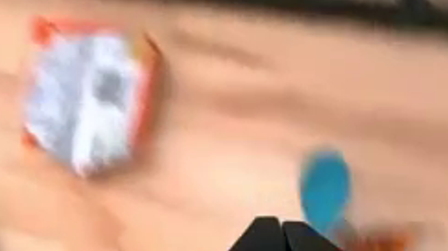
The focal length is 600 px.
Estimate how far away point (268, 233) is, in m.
0.096
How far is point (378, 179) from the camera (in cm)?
43.8
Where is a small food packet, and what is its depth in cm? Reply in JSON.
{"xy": [93, 69], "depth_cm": 47.6}
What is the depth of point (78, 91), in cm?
46.8
